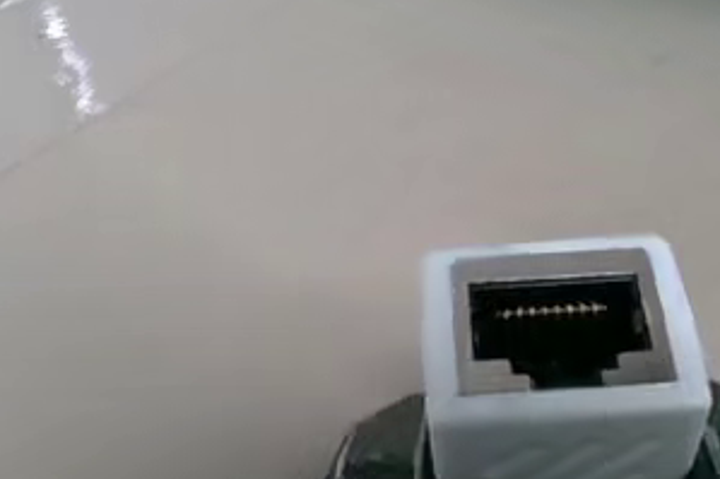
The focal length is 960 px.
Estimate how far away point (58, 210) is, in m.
0.13
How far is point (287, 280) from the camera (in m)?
0.12
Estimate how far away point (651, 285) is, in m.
0.08
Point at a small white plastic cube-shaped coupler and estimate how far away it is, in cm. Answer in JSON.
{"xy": [564, 415], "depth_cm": 6.9}
